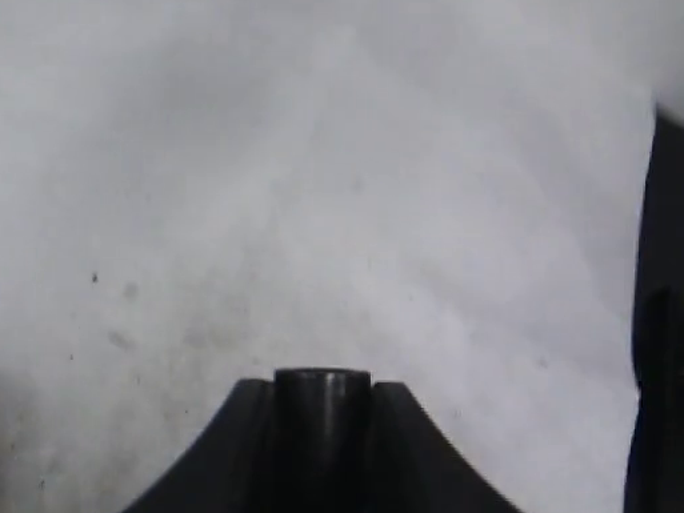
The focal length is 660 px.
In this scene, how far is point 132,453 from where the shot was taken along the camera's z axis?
33.6 cm

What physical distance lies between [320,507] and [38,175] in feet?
1.117

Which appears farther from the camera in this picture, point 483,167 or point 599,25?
point 599,25

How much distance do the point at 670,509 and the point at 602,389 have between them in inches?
3.24

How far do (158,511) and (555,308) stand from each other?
451 millimetres

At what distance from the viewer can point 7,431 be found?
12.55 inches

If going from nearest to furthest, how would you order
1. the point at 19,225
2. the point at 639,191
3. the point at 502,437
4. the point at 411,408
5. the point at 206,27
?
the point at 411,408 < the point at 19,225 < the point at 502,437 < the point at 206,27 < the point at 639,191

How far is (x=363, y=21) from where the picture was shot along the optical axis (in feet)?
1.803

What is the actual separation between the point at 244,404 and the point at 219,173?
34.4cm

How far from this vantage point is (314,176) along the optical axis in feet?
1.507

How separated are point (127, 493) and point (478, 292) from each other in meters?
0.264

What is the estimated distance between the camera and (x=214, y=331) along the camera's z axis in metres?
0.382

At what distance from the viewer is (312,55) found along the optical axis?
1.673 feet

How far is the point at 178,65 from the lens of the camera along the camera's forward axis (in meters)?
0.455

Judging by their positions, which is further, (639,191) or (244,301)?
(639,191)

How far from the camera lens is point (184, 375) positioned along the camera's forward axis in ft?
1.194

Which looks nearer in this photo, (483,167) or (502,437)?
(502,437)

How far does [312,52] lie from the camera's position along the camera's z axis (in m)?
0.511

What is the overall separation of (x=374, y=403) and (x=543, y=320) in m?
0.396

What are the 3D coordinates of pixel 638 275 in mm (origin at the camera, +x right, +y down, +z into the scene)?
(234, 15, 536)

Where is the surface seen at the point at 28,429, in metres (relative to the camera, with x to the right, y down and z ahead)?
(-0.155, 0.086, 0.323)

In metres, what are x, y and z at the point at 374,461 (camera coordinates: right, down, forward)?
(0.005, 0.033, 0.107)

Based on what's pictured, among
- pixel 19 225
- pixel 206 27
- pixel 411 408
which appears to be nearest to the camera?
pixel 411 408
